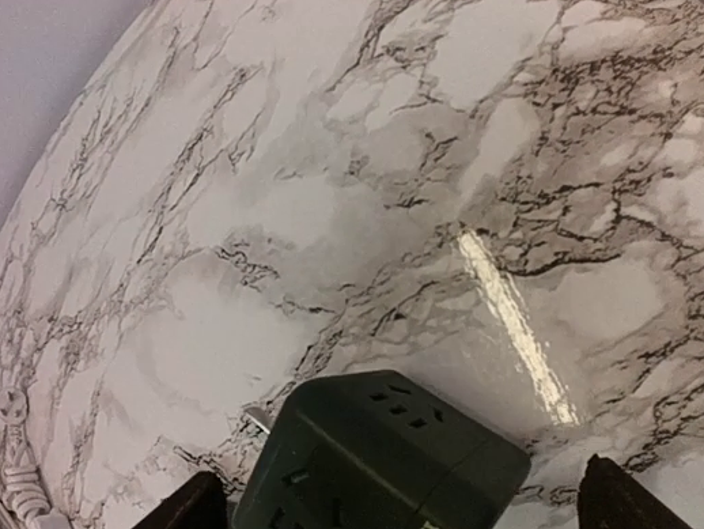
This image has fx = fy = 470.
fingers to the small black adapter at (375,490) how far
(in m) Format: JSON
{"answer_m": 0.006}

